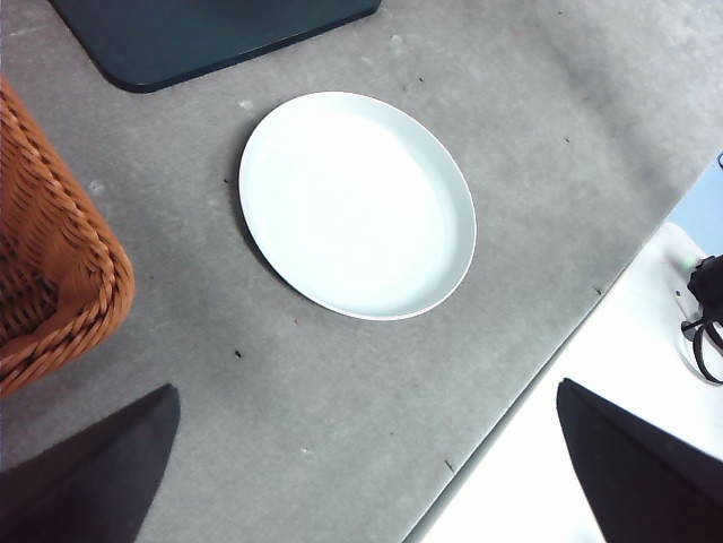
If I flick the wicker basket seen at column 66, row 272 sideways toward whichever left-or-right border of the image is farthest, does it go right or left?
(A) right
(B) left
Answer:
A
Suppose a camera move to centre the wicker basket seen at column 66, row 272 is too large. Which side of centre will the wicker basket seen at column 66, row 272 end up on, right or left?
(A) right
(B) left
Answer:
A
